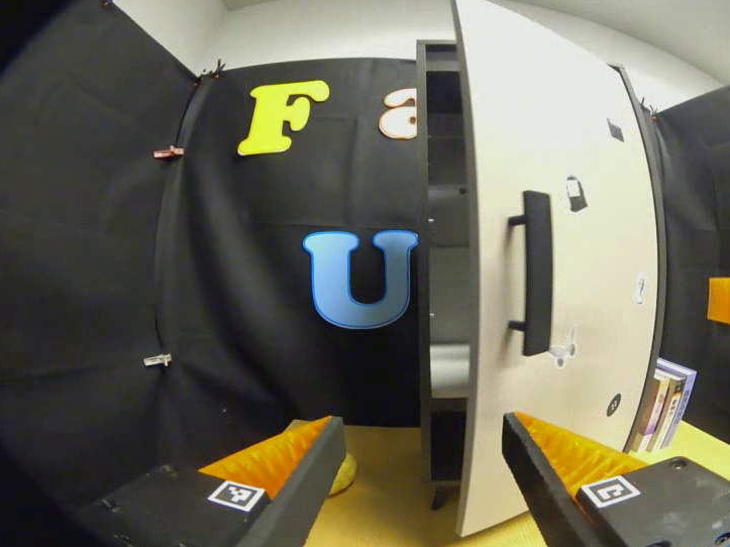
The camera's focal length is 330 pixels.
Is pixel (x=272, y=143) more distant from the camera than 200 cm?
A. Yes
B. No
B. No
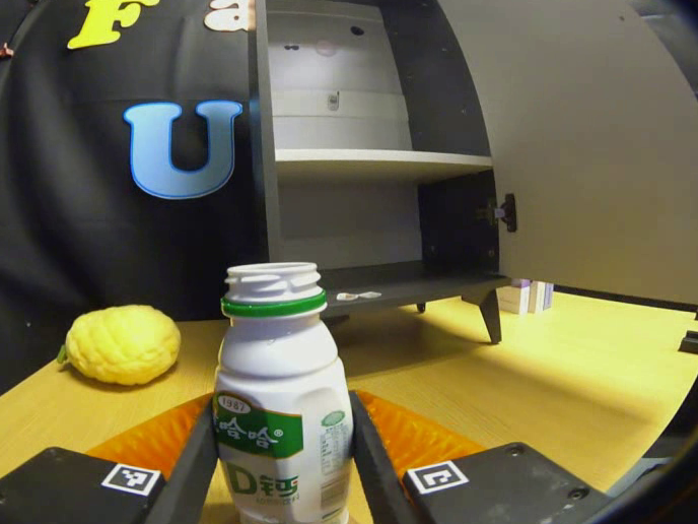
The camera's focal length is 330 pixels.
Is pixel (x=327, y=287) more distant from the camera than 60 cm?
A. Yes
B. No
B. No
